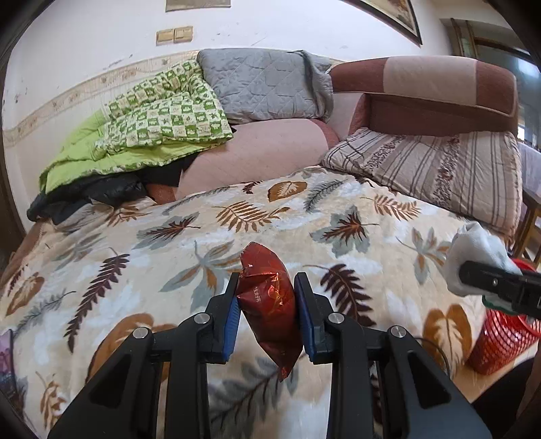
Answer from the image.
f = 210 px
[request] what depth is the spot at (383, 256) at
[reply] 30.3 cm
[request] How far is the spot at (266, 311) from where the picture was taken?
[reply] 8.7 cm
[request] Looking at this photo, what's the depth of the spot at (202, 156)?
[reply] 63.0 cm
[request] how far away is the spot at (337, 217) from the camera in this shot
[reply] 43.4 cm
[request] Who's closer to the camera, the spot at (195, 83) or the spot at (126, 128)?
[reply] the spot at (126, 128)
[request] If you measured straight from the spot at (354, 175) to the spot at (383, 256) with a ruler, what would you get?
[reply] 45.8 cm
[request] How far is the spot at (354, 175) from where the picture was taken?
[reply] 68.3 cm
